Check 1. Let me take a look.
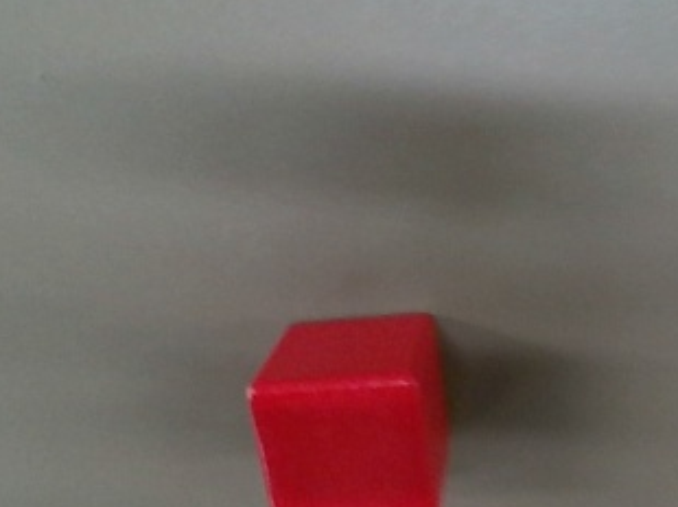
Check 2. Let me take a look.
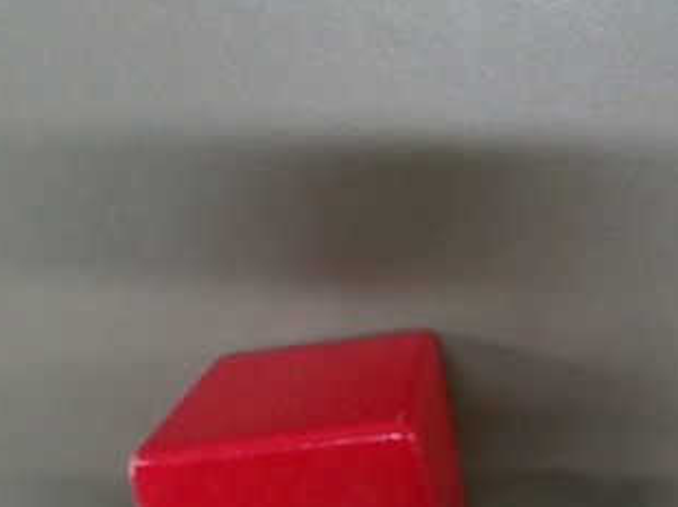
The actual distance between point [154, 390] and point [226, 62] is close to 7.4 centimetres.
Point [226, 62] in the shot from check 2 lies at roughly 17.3 centimetres from the camera.
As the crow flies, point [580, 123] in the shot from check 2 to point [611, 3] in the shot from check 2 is 2.4 centimetres.
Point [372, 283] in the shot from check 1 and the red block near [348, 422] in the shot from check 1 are 5.4 centimetres apart.
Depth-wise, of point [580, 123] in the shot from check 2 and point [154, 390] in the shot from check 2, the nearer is point [580, 123] in the shot from check 2.
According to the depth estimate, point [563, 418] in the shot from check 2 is 18.1 centimetres from the camera.
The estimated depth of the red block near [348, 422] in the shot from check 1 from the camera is 23.6 centimetres.
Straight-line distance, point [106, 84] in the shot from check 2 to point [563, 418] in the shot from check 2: 11.9 centimetres.
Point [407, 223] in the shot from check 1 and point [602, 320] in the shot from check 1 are 7.0 centimetres apart.
